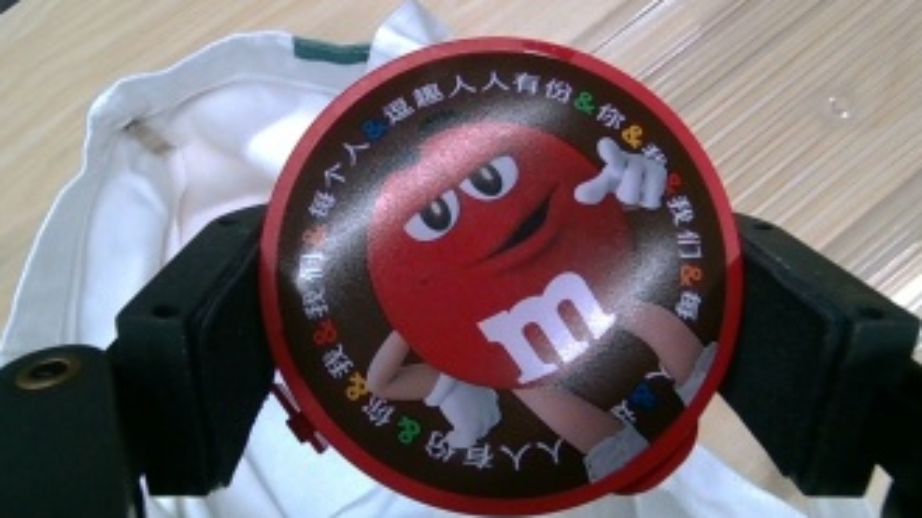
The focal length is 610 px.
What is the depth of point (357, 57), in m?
0.245
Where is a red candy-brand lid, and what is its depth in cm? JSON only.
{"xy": [503, 259], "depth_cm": 8.4}
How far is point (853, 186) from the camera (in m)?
0.299
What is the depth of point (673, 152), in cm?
8.6
